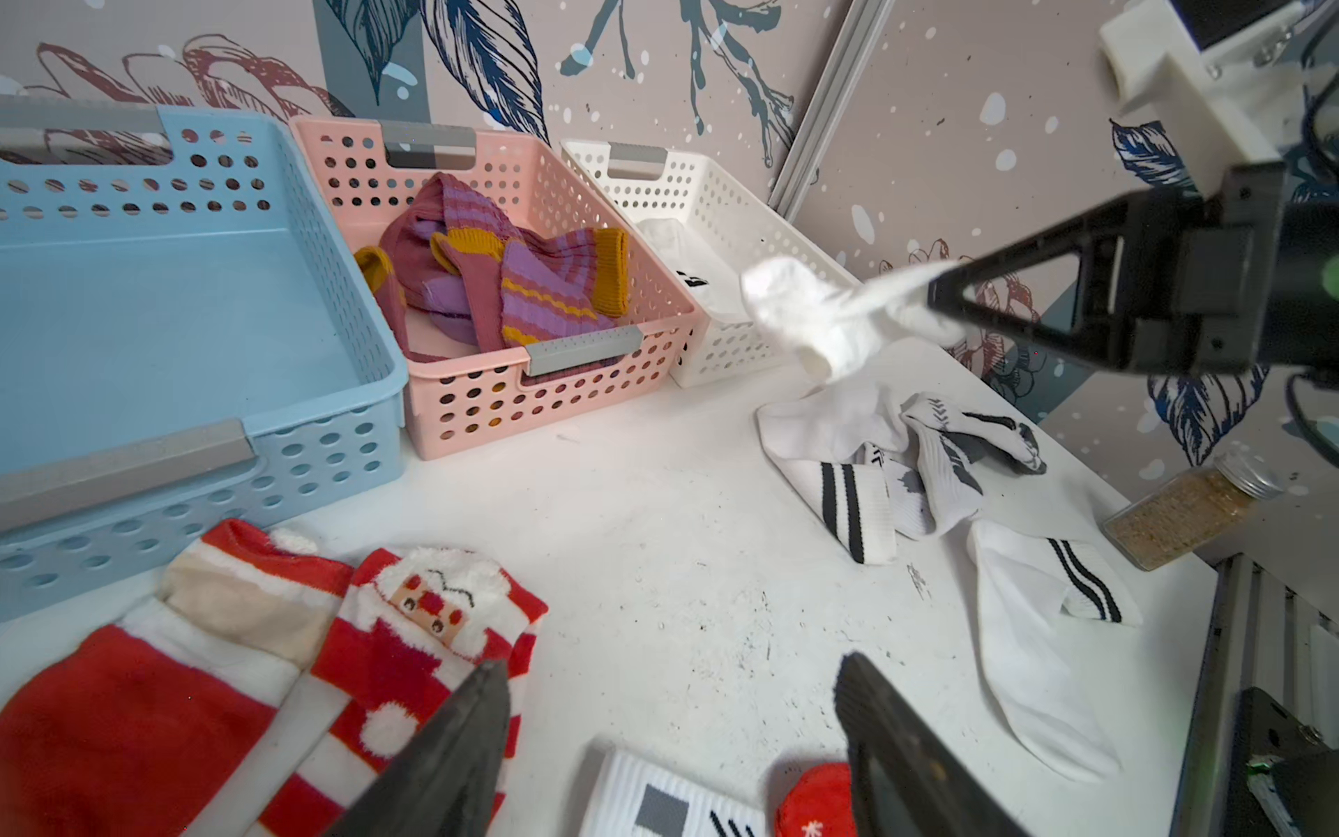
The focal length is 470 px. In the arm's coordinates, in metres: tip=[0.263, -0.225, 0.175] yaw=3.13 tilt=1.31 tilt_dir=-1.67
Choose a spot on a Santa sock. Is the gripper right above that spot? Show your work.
Santa sock: pixel (434, 612)
Where the gripper would land: (554, 824)
Offset right in the picture ≈ -0.069 m
Offset up in the picture ≈ 0.060 m
Picture right, in the arm's axes = (cos(yaw), sin(yaw)) = (cos(3.13), sin(3.13)) = (-1.000, 0.012)
Picture up, in the arm's axes = (-sin(yaw), cos(yaw)) = (-0.012, -1.000)
Move = offset right × picture right + offset up × picture up = -0.069 × (-1.000, 0.012) + 0.060 × (-0.012, -1.000) = (0.068, -0.061) m
New position = tip + move = (0.263, -0.225) + (0.068, -0.061) = (0.331, -0.286) m
Distance to move = √(0.068² + (-0.061)²) = 0.091 m
Lined up (within 0.02 m)? 0.091 ≥ 0.02, so no
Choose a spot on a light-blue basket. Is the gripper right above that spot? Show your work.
Light-blue basket: pixel (202, 361)
Where the gripper would land: (554, 824)
Offset right in the picture ≈ -0.253 m
Offset up in the picture ≈ 0.198 m
Picture right, in the arm's axes = (cos(yaw), sin(yaw)) = (cos(3.13), sin(3.13)) = (-1.000, 0.012)
Picture up, in the arm's axes = (-sin(yaw), cos(yaw)) = (-0.012, -1.000)
Move = offset right × picture right + offset up × picture up = -0.253 × (-1.000, 0.012) + 0.198 × (-0.012, -1.000) = (0.251, -0.201) m
New position = tip + move = (0.263, -0.225) + (0.251, -0.201) = (0.514, -0.426) m
Distance to move = √(0.251² + (-0.201)²) = 0.322 m
Lined up (within 0.02 m)? 0.322 ≥ 0.02, so no
